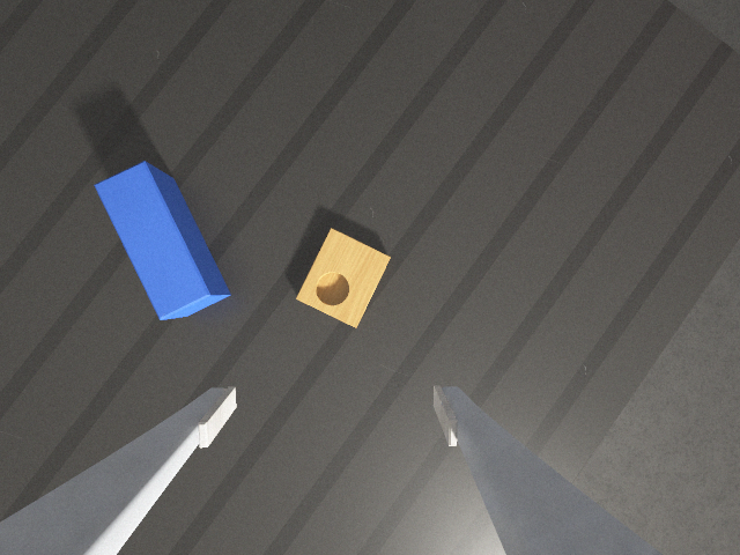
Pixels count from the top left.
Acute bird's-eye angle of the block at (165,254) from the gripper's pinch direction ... 64°
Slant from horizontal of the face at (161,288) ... 0°
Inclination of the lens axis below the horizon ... 87°
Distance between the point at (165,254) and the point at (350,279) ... 128 mm
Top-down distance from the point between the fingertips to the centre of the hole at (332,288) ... 38 mm
